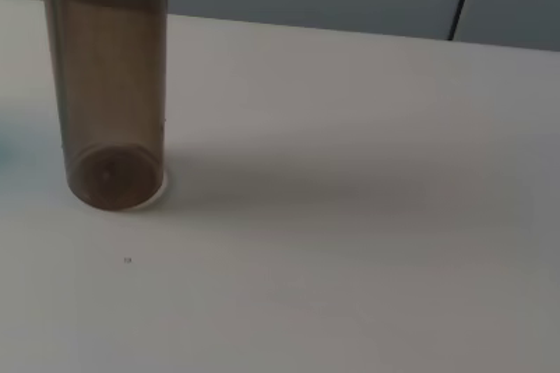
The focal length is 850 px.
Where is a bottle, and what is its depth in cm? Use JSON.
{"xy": [108, 71], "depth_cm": 43.6}
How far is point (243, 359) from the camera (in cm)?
43.7
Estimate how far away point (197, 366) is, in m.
0.43
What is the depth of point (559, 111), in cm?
58.5
